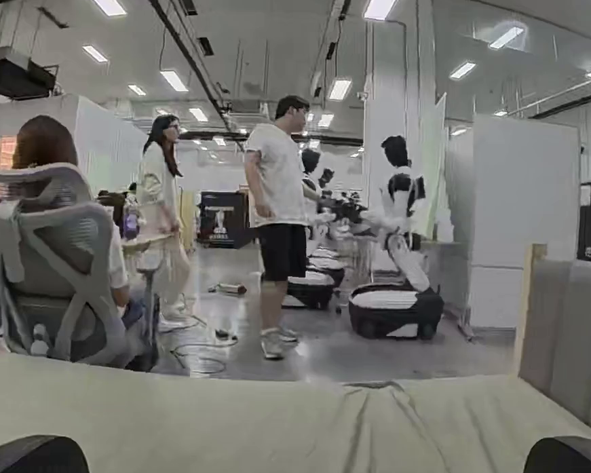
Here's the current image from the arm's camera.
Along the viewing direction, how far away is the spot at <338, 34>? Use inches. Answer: 246.4
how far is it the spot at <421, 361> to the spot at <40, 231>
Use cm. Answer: 219.6
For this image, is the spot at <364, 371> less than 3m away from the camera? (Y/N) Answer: Y
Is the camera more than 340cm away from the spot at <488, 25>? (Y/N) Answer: Y
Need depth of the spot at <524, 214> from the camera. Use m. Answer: 2.667
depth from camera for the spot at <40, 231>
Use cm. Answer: 84.7
